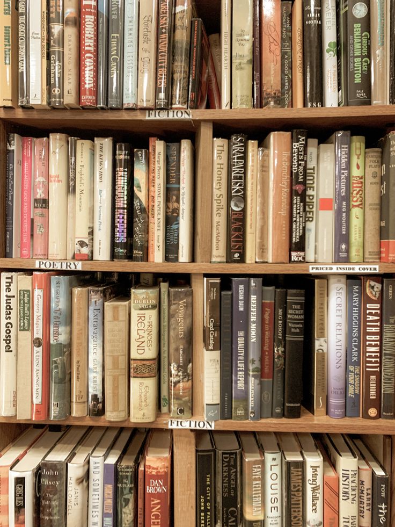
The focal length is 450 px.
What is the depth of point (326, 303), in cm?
75.4
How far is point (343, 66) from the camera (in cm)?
73.4
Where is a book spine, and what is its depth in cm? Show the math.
Pixel: (239, 349)
Endpoints: (239, 278), (239, 420)
Size in the image = 420 - 278 = 142 px
Real size ≈ 23.6 cm
Distance = focal length * real size / size in the image = 450 * 23.6 / 142 = 74.8 cm
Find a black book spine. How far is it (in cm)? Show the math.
Pixel: (299, 195)
Endpoints: (298, 261), (300, 130)
Size in the image = sqrt((300 - 298)^2 + (261 - 130)^2) = 131 px
Real size ≈ 21.7 cm
Distance = focal length * real size / size in the image = 450 * 21.7 / 131 = 74.5 cm
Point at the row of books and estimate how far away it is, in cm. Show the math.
Pixel: (99, 199)
Endpoints: (7, 194), (192, 204)
Size in the image = sqrt((192 - 7)^2 + (204 - 194)^2) = 185 px
Real size ≈ 31.5 cm
Distance = focal length * real size / size in the image = 450 * 31.5 / 185 = 76.6 cm
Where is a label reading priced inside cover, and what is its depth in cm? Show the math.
Pixel: (343, 268)
Endpoints: (308, 268), (378, 268)
Size in the image = 378 - 308 = 70 px
Real size ≈ 11.4 cm
Distance = focal length * real size / size in the image = 450 * 11.4 / 70 = 73.3 cm
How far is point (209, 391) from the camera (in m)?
0.74
